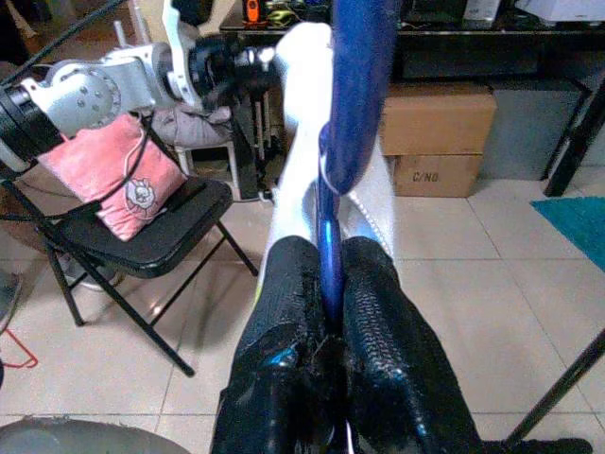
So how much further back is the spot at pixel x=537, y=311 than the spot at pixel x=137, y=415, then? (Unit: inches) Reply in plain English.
How much farther the spot at pixel x=537, y=311 is than the spot at pixel x=137, y=415 from the camera: 7.2 inches.
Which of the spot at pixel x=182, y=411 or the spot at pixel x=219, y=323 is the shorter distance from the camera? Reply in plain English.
Of the two, the spot at pixel x=182, y=411 and the spot at pixel x=219, y=323, the one nearest the camera is the spot at pixel x=182, y=411.
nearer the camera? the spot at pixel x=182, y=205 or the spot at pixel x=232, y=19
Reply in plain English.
In the comparison between the spot at pixel x=182, y=205 and the spot at pixel x=232, y=19, the closer to the camera is the spot at pixel x=182, y=205.
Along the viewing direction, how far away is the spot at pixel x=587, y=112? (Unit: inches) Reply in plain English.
The distance between the camera and the spot at pixel x=587, y=112 comes out to 51.5 inches.
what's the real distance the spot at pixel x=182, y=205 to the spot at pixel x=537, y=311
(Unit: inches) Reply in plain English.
The segment joining the spot at pixel x=182, y=205 and the spot at pixel x=537, y=311 has a length of 41.5 inches.
